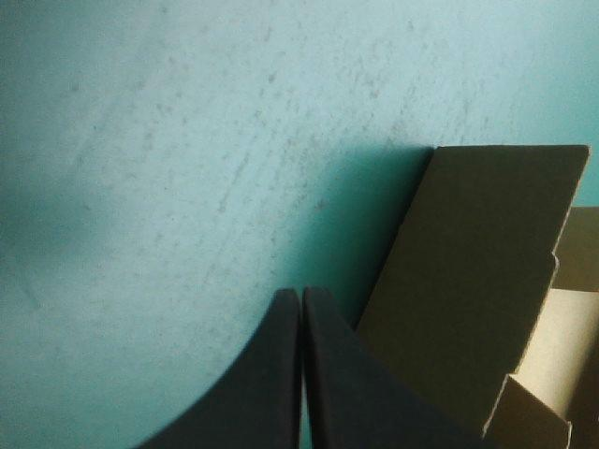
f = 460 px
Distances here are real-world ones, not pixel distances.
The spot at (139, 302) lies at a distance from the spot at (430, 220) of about 17.6 cm.
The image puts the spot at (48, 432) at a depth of 20.3 cm.
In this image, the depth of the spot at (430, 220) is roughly 29.0 cm.
